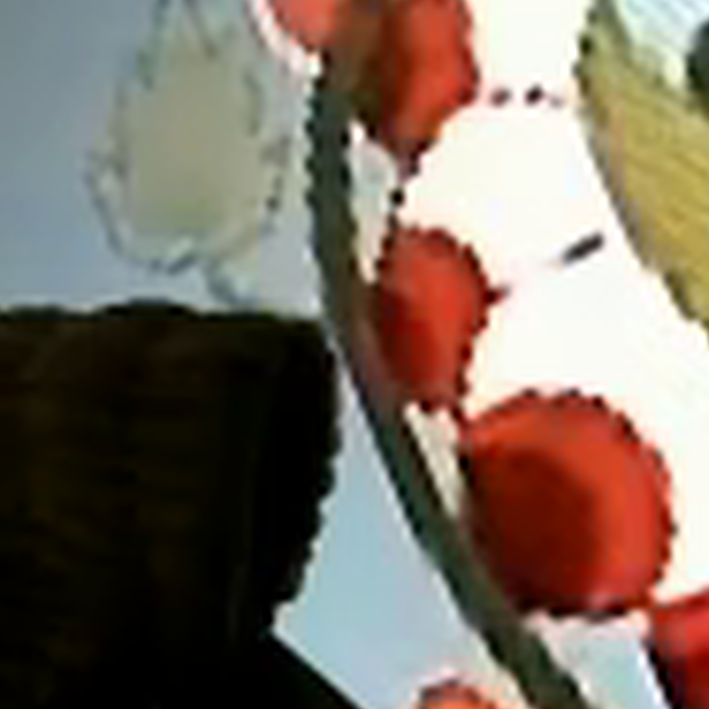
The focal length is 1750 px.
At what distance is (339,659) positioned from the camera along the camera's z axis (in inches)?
9.31

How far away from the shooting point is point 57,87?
25.7 centimetres

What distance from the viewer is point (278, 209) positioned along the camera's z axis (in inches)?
9.26

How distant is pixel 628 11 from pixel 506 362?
0.044 meters

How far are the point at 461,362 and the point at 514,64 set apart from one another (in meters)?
0.037

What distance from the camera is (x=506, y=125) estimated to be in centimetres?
21.4

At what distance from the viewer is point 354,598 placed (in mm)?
234

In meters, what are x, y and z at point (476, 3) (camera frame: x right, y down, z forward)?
(0.014, -0.042, 0.215)

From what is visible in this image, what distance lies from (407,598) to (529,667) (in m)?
0.019

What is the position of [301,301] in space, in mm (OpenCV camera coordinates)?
(-7, -7, 234)

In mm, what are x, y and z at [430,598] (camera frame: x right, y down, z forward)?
(10, 31, 227)

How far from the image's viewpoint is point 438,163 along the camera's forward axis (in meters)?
0.220

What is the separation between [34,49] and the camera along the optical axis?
0.849ft

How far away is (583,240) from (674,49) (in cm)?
2.4

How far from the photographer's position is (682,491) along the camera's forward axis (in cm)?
20.6

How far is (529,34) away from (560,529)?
59mm

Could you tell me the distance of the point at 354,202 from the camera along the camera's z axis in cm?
22.8
